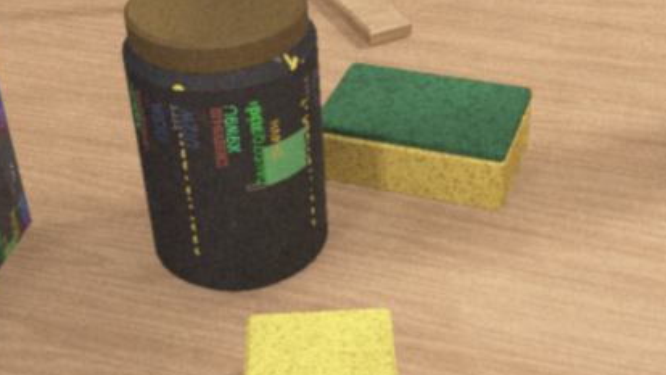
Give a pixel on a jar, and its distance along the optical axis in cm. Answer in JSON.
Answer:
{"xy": [229, 123], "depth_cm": 49.0}

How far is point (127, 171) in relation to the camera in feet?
2.10

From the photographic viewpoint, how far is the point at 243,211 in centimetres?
51.8

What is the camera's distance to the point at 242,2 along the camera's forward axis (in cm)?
50.1

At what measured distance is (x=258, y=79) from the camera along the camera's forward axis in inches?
19.05

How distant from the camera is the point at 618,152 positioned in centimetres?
63.5

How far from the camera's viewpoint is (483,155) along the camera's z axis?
22.73 inches

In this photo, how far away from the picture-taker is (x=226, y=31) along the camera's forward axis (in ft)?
1.57
